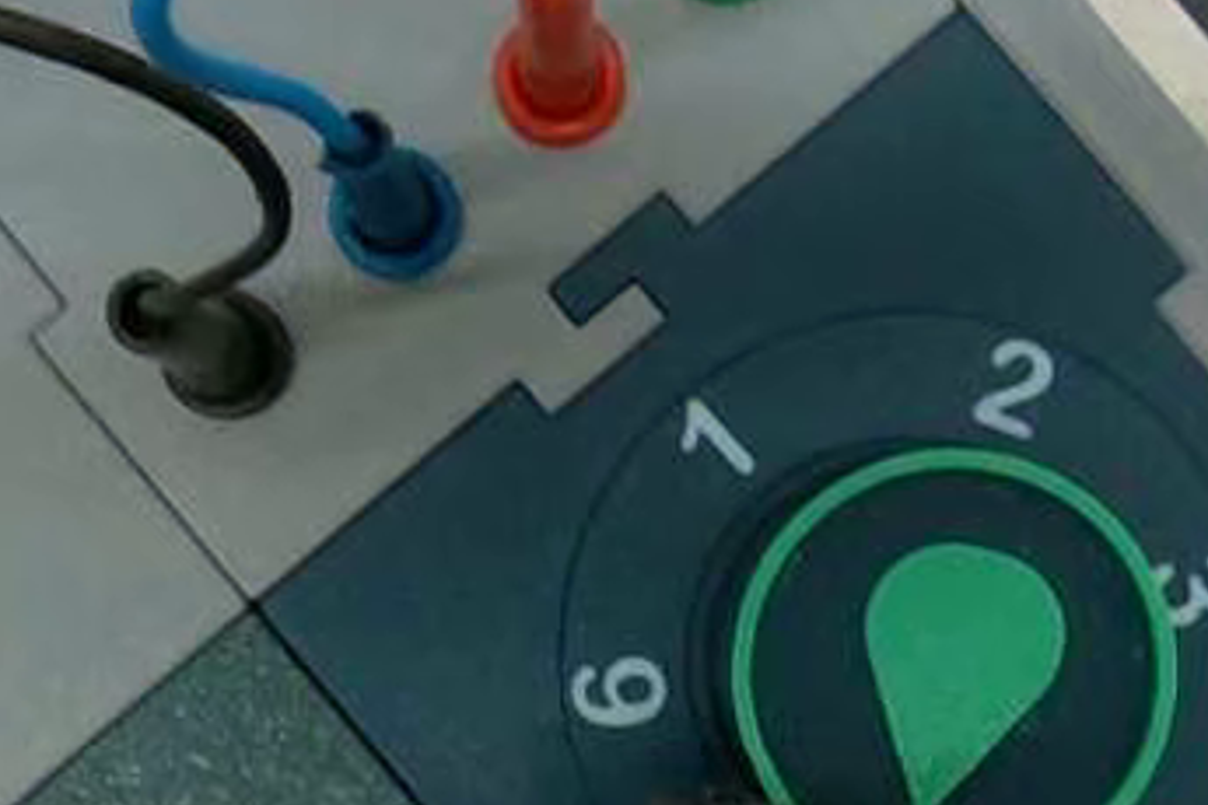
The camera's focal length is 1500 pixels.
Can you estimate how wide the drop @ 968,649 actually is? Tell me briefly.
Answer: About 17 mm.
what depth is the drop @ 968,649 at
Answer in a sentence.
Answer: That's 132 mm.
